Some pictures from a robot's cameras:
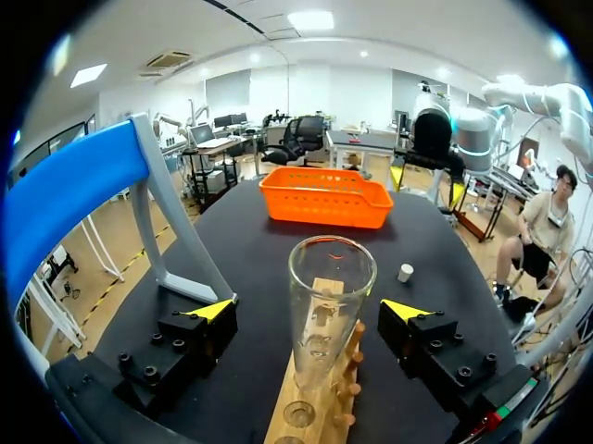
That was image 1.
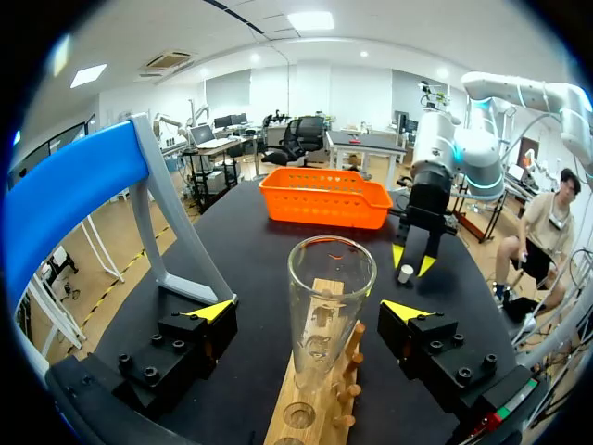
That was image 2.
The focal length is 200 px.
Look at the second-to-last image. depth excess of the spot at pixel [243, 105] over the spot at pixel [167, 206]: 440 cm
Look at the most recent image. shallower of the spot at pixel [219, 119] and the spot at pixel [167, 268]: The spot at pixel [167, 268]
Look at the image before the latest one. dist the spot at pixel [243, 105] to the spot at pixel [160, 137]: 338 cm
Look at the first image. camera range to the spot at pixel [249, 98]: 444 cm
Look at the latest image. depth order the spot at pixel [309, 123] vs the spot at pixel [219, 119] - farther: The spot at pixel [219, 119]
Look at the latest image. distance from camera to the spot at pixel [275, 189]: 40 cm
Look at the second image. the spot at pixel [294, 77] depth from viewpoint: 397 cm
